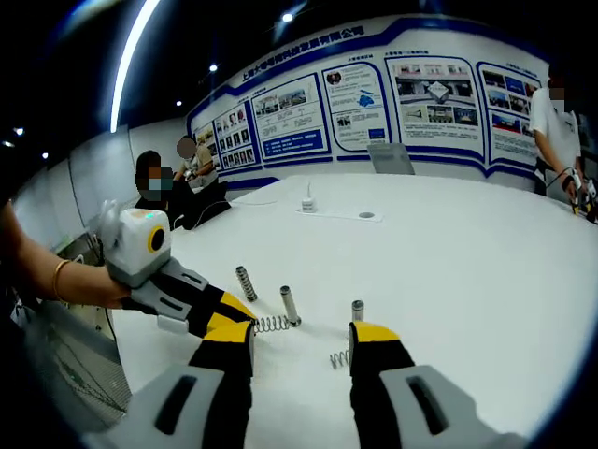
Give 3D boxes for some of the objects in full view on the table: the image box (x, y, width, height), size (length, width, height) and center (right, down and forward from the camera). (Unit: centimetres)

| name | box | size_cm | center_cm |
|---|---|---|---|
| silver metal cylinder | [280, 285, 21, 42] | [1.3, 0.7, 5.5] | [-0.9, 9.7, 21.2] |

